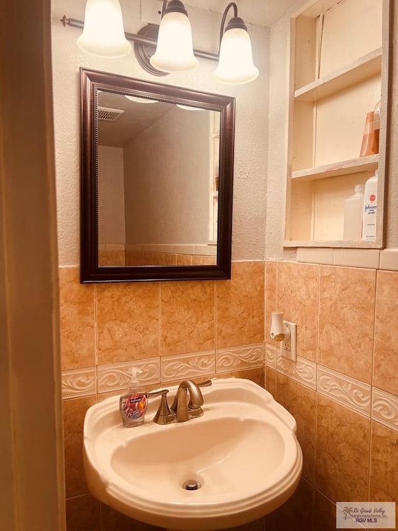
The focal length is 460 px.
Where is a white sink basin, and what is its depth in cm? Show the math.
Pixel: (199, 453)
Opposite edges: (85, 468), (300, 451)
Size in the image = sqrt((300 - 85)^2 + (468 - 451)^2) = 216 px
Actual size ≈ 57.6 cm
Distance from the camera = focal length * actual size / size in the image = 460 * 57.6 / 216 = 122.7 cm
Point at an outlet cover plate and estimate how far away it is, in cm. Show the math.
Pixel: (290, 342)
Opposite edges: (289, 359), (291, 322)
Size in the image = sqrt((291 - 289)^2 + (359 - 322)^2) = 37 px
Actual size ≈ 11.3 cm
Distance from the camera = focal length * actual size / size in the image = 460 * 11.3 / 37 = 140.5 cm
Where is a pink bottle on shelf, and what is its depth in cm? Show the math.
Pixel: (368, 136)
Opposite edges: (365, 156), (371, 111)
Size in the image = sqrt((371 - 365)^2 + (156 - 111)^2) = 45 px
Actual size ≈ 11.7 cm
Distance from the camera = focal length * actual size / size in the image = 460 * 11.7 / 45 = 119.6 cm
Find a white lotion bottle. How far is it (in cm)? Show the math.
Pixel: (370, 209)
Opposite edges: (367, 241), (376, 170)
Size in the image = sqrt((376 - 367)^2 + (241 - 170)^2) = 72 px
Actual size ≈ 18.1 cm
Distance from the camera = focal length * actual size / size in the image = 460 * 18.1 / 72 = 115.6 cm
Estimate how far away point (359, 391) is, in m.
1.190
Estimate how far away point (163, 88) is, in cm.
133.1
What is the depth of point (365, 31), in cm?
123.7
